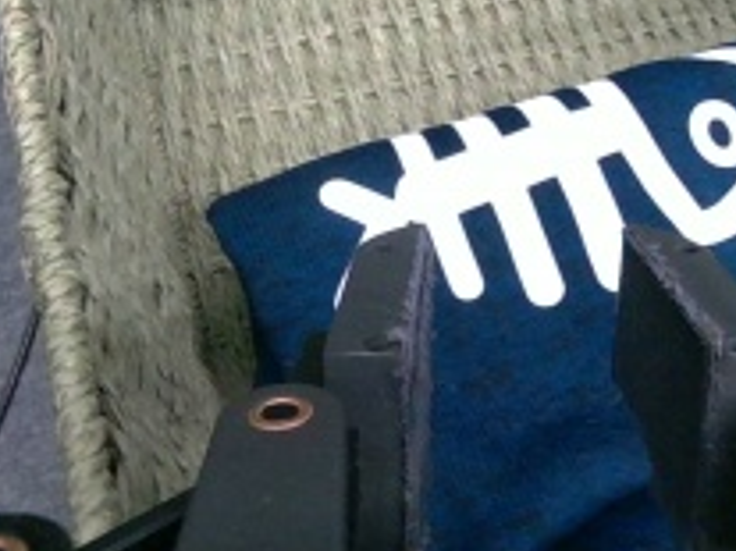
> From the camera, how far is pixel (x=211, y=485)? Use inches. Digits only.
2.5
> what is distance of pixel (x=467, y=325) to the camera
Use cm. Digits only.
19.8
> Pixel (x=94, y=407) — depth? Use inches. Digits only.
4.7
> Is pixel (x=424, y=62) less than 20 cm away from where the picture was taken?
No.
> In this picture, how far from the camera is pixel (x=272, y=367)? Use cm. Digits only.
19.9
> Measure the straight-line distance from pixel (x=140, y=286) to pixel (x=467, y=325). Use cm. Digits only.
7.9
